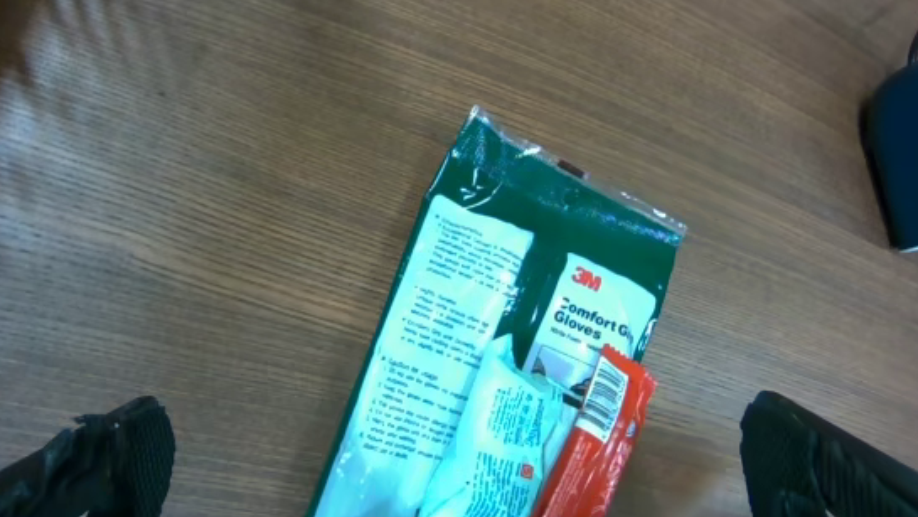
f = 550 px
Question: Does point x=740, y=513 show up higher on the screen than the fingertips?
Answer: no

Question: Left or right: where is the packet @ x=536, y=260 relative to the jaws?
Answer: right

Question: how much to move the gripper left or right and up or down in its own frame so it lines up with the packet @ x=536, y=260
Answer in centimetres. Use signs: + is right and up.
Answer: (3.8, -5.4)

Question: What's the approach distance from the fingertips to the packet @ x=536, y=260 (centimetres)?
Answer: 15.9

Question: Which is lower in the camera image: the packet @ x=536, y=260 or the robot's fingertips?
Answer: the robot's fingertips

